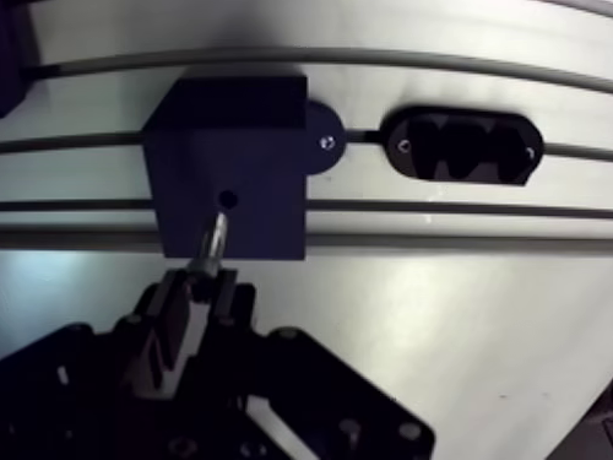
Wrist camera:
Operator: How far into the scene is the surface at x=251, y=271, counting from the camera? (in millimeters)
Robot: I'd estimate 329 mm.
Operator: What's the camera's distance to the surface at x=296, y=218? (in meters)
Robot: It's roughly 0.226 m from the lens.
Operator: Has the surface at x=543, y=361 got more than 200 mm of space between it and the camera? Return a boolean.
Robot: True
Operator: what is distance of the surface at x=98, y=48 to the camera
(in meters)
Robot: Estimated at 0.236 m.
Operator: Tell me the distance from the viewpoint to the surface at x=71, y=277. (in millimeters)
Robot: Depth: 331 mm.
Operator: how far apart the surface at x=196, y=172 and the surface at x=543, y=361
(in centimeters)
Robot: That's roughly 37.0 cm.
